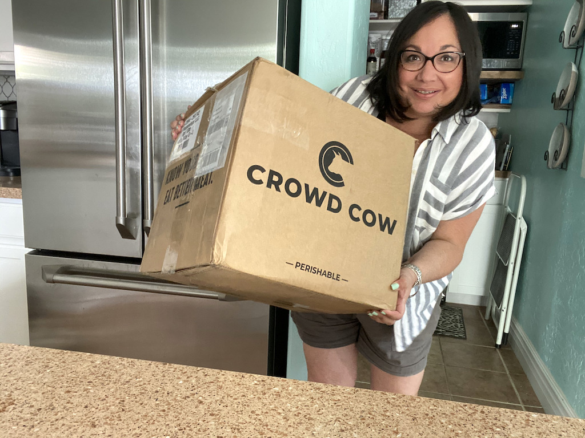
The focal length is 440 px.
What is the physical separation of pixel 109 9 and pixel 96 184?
53 cm

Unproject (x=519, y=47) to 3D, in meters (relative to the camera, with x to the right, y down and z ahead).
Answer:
(1.54, -1.17, 3.00)

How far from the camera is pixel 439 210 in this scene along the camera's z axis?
38.6 inches

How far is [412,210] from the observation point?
0.97 meters

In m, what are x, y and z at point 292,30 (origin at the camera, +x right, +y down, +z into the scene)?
(0.00, -0.60, 1.41)

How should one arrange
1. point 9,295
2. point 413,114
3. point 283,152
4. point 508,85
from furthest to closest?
1. point 508,85
2. point 9,295
3. point 413,114
4. point 283,152

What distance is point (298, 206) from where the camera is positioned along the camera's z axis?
1.92 ft

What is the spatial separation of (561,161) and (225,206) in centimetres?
198

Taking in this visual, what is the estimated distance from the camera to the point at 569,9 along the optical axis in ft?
7.29

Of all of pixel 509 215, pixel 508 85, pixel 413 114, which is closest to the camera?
pixel 413 114

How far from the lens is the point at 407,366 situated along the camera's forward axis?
3.42ft

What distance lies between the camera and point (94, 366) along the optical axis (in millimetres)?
504

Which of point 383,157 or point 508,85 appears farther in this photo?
point 508,85

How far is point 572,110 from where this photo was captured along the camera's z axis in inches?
78.5

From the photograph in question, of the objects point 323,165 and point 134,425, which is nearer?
point 134,425

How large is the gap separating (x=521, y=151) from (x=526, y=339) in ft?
4.13

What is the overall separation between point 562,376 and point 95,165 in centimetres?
196

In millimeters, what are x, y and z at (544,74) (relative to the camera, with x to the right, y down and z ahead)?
(1450, -831, 2543)

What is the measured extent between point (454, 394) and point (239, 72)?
1965 mm

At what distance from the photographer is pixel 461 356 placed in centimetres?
243

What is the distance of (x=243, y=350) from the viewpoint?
4.77 feet

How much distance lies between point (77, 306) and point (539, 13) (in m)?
3.05

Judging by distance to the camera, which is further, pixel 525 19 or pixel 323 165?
pixel 525 19
